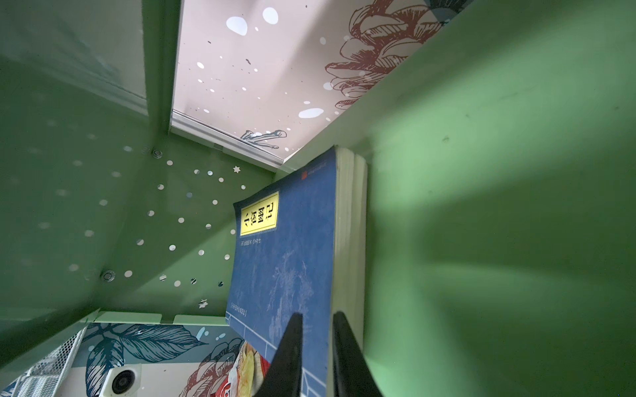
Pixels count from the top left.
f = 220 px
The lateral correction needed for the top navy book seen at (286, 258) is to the left.
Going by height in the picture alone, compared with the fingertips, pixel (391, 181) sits higher.
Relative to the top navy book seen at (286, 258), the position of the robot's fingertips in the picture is lower.
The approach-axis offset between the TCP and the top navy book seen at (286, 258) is 0.06 m.
